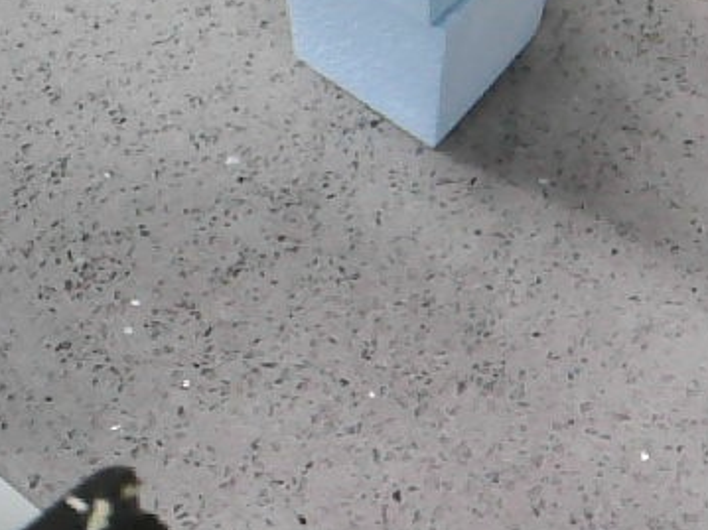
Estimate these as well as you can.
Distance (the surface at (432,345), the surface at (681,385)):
7.3 cm
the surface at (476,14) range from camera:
26.8 cm
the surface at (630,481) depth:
26.5 cm
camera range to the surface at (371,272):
29.4 cm
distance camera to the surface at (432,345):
28.4 cm
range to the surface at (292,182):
30.8 cm
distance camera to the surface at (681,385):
27.6 cm
